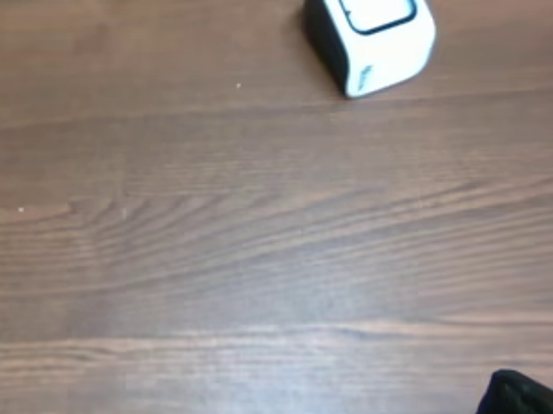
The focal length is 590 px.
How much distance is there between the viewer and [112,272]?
48.5 cm

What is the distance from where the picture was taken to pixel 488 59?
0.633 meters

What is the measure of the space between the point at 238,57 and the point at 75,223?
23.6cm

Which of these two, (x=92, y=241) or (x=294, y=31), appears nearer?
(x=92, y=241)

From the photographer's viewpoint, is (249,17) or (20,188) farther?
(249,17)

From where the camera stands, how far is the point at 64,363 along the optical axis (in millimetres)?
448

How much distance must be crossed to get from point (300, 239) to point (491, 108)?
0.783 feet

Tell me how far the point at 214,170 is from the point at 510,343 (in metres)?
0.280

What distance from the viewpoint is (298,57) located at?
60.6 centimetres

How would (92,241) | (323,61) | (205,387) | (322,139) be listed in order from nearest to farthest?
(205,387) < (92,241) < (322,139) < (323,61)

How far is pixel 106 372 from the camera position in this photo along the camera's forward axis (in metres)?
0.450

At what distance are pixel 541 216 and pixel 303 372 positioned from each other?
25.7 centimetres

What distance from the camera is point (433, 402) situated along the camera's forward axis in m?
0.477

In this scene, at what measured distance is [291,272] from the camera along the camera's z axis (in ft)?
1.661

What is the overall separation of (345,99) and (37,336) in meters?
0.357

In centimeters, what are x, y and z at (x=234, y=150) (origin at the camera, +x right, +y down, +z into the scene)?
(-4.1, -5.3, 55.1)

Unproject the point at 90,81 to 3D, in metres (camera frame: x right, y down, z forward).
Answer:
(-0.185, -0.125, 0.565)

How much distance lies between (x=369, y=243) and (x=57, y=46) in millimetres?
363

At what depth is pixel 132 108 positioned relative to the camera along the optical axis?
55.7 cm

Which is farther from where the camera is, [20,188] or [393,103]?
[393,103]

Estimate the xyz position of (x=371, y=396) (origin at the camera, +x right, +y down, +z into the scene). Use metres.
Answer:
(0.070, 0.144, 0.472)

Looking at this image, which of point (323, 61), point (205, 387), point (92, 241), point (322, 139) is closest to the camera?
point (205, 387)

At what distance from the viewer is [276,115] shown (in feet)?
1.878
